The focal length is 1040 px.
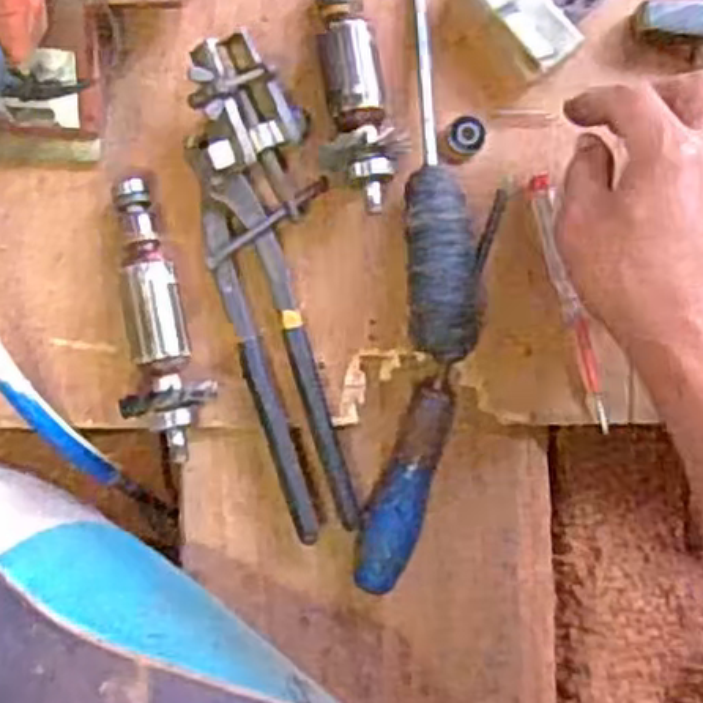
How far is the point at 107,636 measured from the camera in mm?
480

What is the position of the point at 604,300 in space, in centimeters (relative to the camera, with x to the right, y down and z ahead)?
(11.0, -2.4, 46.6)

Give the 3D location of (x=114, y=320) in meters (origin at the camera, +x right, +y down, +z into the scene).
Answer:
(-0.130, -0.017, 0.560)

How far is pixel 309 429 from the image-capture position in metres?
0.56

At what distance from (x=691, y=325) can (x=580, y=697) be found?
30.7 cm

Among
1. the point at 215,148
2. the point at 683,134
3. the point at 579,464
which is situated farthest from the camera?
the point at 579,464

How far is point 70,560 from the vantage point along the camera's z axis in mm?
509

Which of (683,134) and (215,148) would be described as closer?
(683,134)

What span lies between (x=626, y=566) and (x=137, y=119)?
395 mm

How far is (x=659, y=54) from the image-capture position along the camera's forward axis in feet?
1.86

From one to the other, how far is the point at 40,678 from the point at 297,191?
0.882 ft

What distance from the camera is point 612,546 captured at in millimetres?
655

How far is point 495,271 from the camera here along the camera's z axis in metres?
0.57

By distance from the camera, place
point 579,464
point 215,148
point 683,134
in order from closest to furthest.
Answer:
point 683,134, point 215,148, point 579,464

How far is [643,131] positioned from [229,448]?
0.881 feet

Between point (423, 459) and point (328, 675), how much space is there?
0.12 meters

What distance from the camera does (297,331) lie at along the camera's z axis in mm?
548

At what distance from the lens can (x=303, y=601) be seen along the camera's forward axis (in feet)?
1.87

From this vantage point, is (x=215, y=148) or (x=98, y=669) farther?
(x=215, y=148)

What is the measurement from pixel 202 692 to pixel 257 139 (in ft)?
0.88

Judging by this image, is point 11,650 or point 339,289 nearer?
point 11,650

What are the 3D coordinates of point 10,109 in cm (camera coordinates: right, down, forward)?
(-18.0, -12.7, 52.4)

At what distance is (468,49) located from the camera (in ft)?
1.87
